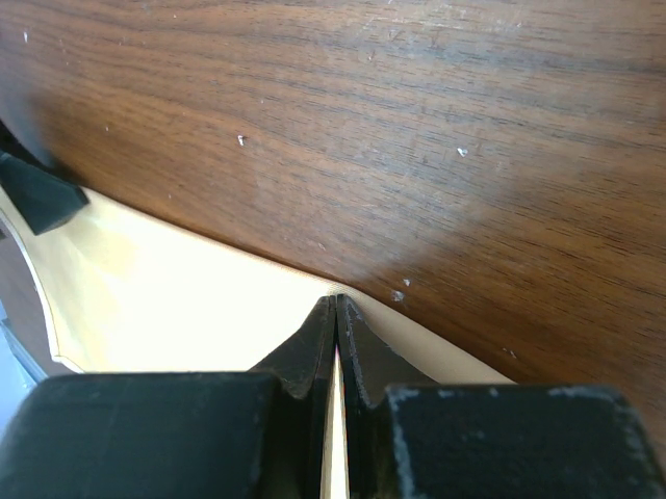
Question: How far does the spot at x=283, y=319 lie from the point of view of this shot?
Answer: around 7.1 inches

Question: From this vantage point, how far off is the spot at x=104, y=187?
Answer: around 9.7 inches

Question: Is it the spot at x=403, y=278 or the spot at x=600, y=304 that's farther from the camera?
Answer: the spot at x=403, y=278

